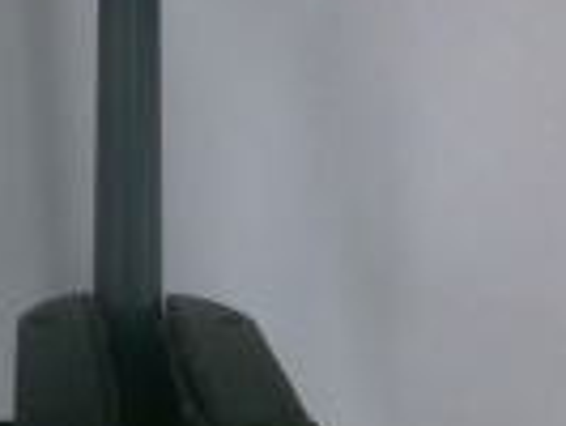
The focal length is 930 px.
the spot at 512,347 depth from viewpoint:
6 in
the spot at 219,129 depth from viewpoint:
6 in
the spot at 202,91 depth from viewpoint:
6 in
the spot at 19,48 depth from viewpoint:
6 in
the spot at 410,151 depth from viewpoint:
7 in
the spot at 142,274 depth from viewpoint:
4 in
